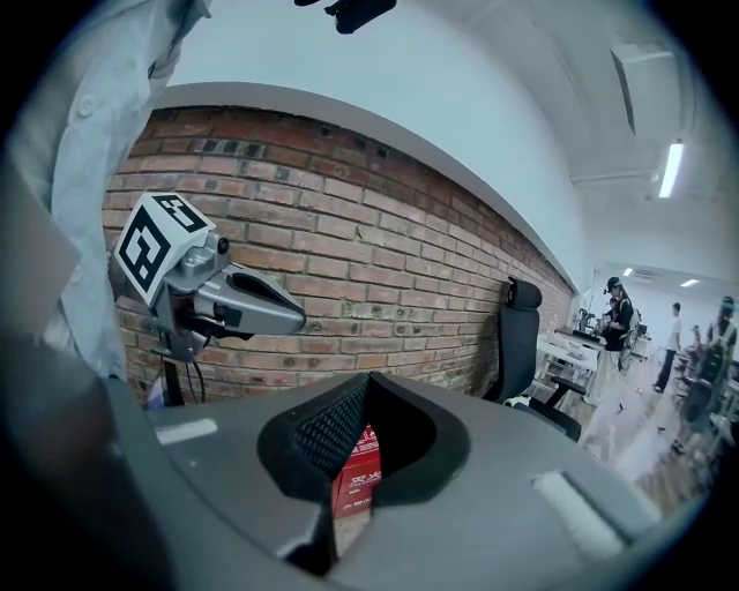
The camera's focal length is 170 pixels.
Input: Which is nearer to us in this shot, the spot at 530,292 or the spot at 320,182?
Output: the spot at 320,182
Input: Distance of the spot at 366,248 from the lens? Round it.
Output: approx. 0.53 m
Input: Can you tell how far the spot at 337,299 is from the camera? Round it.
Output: approx. 0.52 m
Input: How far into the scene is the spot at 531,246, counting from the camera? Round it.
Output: approx. 1.01 m
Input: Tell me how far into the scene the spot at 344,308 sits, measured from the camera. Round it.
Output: approx. 0.53 m
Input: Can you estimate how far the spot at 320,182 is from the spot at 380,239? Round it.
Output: approx. 0.25 m
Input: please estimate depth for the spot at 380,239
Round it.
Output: approx. 0.54 m
